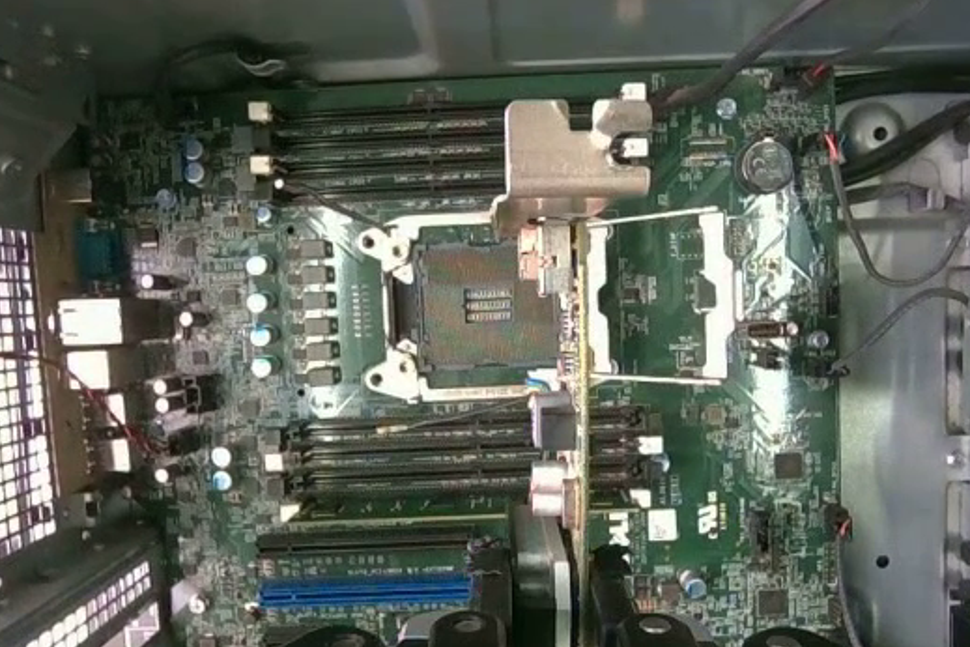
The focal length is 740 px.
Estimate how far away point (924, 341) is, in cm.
31.7
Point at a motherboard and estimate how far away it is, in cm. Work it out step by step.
Position in the image: (331, 401)
Edge pixels: (120, 393), (834, 349)
Apparent size = √((834 - 120)² + (393 - 349)²) = 715 px
Physical size ≈ 29.0 cm
Distance from the camera = focal length × physical size / apparent size = 740 × 29.0 / 715 = 30.0 cm
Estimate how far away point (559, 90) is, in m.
0.291
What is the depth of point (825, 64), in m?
0.281
